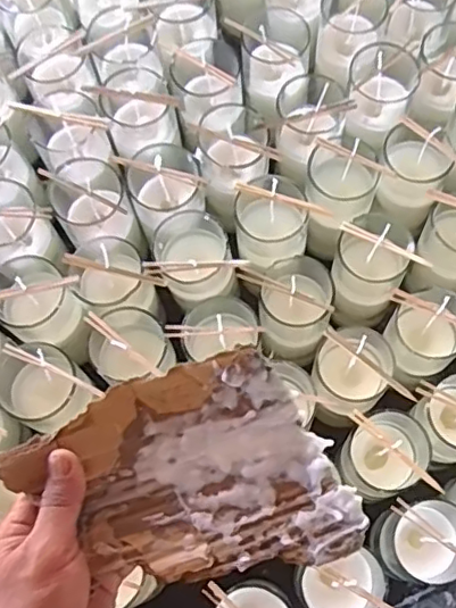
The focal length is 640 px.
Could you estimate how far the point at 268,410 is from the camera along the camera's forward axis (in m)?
0.381

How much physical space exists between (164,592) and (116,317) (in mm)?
256

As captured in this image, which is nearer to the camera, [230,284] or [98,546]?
[98,546]

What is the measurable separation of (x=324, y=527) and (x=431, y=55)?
1.728 ft

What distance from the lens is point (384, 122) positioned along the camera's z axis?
658mm

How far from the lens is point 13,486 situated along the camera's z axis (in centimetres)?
36.4

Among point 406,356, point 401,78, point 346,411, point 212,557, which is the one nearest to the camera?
point 212,557

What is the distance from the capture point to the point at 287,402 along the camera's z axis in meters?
0.379

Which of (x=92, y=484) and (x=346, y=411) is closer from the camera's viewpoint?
(x=92, y=484)

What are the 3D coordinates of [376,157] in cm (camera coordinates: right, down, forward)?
(13.8, -13.3, 59.9)

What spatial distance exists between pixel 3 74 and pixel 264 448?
472mm

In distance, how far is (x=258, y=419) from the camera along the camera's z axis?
0.381m

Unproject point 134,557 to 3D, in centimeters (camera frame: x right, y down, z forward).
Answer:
(-5.4, 14.7, 36.1)

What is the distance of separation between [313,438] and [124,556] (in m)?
0.130

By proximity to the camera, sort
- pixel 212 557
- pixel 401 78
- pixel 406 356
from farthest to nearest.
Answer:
pixel 401 78
pixel 406 356
pixel 212 557

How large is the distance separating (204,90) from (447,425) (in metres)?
0.402

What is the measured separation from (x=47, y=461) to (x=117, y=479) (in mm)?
41

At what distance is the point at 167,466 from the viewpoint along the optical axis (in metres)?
0.378

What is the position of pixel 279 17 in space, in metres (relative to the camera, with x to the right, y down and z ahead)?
(0.057, -0.305, 0.726)

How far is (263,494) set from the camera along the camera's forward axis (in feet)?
1.218

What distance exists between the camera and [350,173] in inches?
24.29

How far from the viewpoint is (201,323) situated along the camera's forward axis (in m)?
0.554

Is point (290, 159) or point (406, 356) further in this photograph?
point (290, 159)
